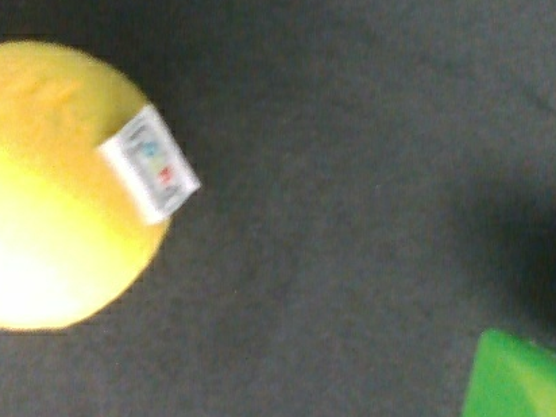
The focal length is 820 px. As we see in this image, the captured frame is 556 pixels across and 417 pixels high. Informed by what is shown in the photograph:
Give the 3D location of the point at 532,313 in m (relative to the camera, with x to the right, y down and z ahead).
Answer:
(0.070, 0.029, 0.228)

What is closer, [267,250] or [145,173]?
[145,173]

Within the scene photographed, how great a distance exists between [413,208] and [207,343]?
0.07 meters

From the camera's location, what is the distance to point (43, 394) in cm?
22.9

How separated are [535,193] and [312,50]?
0.238 feet

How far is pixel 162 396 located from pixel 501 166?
0.11 meters

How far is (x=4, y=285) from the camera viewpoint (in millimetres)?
174

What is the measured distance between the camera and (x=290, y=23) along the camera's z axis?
22.5 cm

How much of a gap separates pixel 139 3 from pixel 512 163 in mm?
112

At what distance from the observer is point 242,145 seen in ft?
0.74

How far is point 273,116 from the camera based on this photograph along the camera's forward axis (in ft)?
0.74

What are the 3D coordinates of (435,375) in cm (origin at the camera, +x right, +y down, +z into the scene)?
(4.3, 4.6, 22.9)

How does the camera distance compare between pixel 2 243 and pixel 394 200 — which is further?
pixel 394 200

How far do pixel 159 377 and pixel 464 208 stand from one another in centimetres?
9.6

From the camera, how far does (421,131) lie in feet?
0.74

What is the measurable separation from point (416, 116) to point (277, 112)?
0.126 ft

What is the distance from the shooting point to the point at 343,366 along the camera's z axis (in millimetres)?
229

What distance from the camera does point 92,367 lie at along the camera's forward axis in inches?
9.01

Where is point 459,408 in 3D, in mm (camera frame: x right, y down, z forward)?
(49, 54, 227)

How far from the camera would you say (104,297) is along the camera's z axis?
187 millimetres
